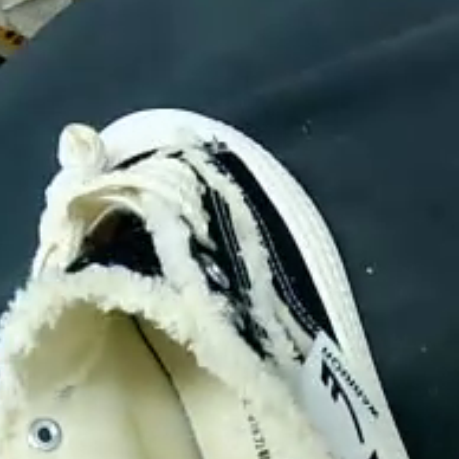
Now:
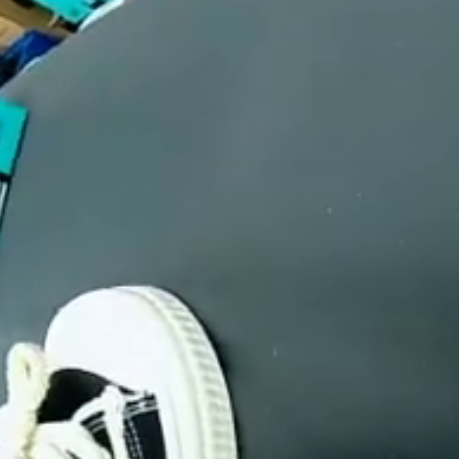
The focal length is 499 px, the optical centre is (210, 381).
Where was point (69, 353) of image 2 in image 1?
[113, 157]
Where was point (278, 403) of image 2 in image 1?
[329, 145]
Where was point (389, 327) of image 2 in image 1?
[389, 59]
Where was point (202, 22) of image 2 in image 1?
out of view
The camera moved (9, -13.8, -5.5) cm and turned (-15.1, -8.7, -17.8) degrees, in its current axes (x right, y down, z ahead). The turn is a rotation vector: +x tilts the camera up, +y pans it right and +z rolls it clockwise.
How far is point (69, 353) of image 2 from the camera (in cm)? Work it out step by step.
Match in image 1: (113, 157)
Lens distortion: too large to triangulate
Depth: about 22.4 cm
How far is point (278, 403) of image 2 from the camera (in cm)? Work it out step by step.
Match in image 1: (329, 145)
Lens distortion: too large to triangulate
Depth: about 21.4 cm
